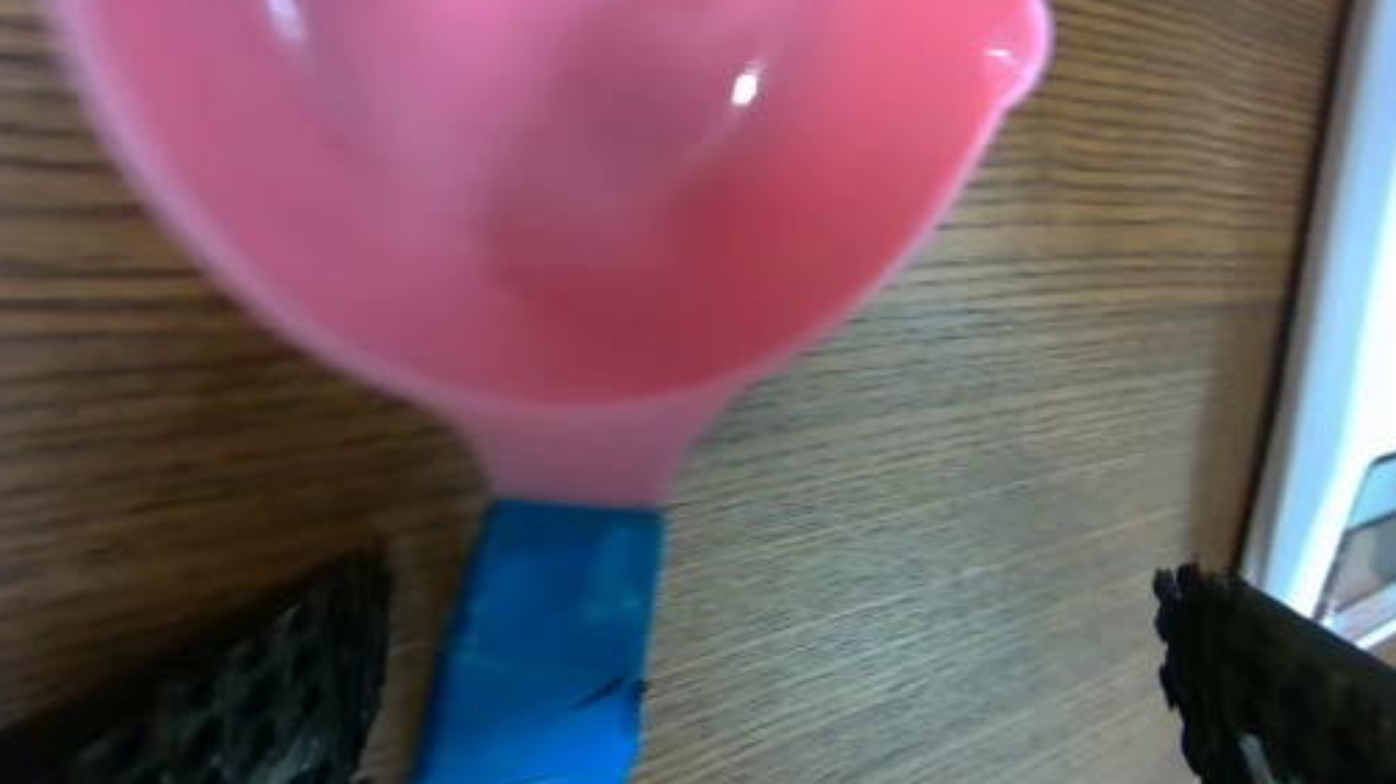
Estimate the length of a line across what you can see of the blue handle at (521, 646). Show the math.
Actual size: about 1.9 cm
Endpoints: (445, 637), (644, 662)
Size in the image = sqrt((644 - 445)^2 + (662 - 637)^2) = 201 px
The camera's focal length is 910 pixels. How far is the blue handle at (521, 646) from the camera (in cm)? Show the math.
Depth = focal length * actual size / size in the image = 910 * 1.9 / 201 = 8.6 cm
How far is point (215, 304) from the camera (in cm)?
8.5
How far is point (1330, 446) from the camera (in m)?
0.186
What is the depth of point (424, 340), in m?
0.072
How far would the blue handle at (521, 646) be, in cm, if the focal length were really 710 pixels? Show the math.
Depth = focal length * actual size / size in the image = 710 * 1.9 / 201 = 6.7 cm
